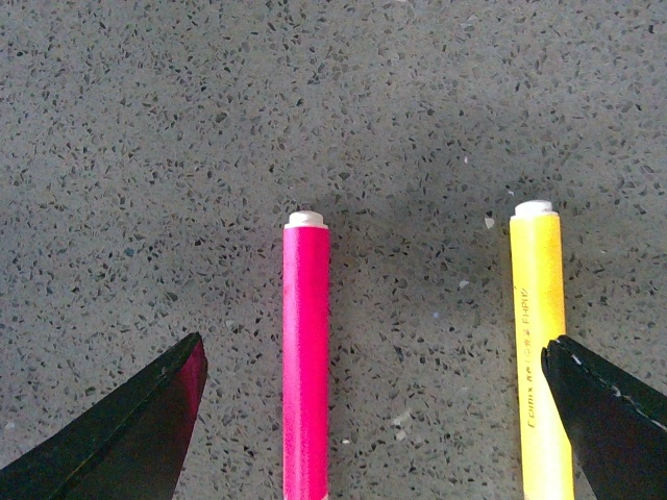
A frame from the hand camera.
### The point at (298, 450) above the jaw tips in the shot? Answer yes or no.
No

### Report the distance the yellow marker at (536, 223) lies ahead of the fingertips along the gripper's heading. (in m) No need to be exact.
0.04 metres

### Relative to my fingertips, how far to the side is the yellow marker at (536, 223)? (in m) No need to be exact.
Right: 0.06 metres

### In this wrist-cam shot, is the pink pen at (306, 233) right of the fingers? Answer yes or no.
No

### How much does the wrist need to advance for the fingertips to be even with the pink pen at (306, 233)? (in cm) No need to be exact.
5 centimetres

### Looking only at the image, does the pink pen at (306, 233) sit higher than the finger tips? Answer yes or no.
Yes

